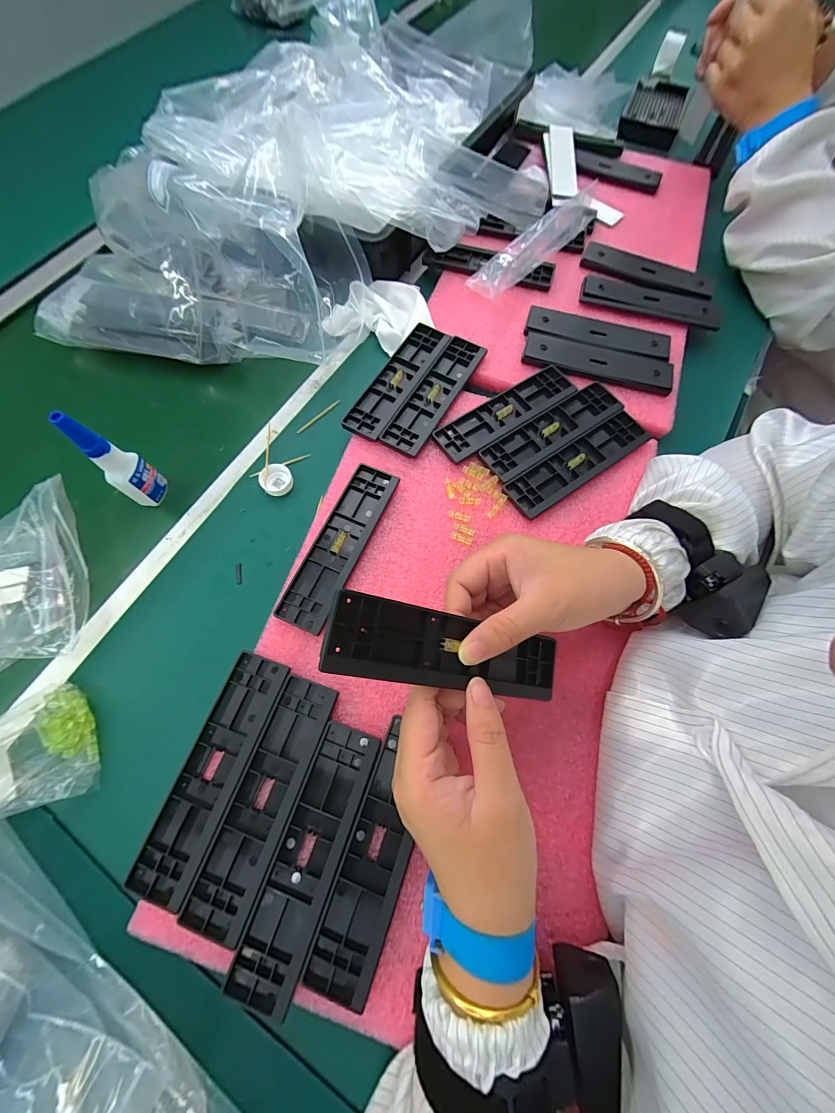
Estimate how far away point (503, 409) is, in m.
0.369
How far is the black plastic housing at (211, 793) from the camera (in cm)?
26.4
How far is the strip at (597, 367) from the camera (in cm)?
39.6
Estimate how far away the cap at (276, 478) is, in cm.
36.4
